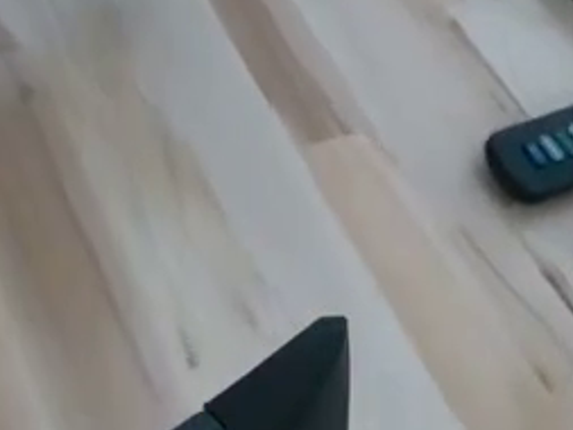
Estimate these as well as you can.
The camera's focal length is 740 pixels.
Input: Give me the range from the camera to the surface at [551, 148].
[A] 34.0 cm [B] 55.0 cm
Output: [A]
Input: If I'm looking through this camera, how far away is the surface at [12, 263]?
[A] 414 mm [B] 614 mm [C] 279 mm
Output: [C]
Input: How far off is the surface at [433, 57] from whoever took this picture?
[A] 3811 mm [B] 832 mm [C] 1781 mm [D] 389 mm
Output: [D]
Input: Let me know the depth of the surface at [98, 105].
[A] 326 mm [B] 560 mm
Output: [A]
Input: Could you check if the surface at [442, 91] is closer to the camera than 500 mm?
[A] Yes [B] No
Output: [A]
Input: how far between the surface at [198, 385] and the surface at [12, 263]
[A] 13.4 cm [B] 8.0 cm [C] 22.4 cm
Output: [B]
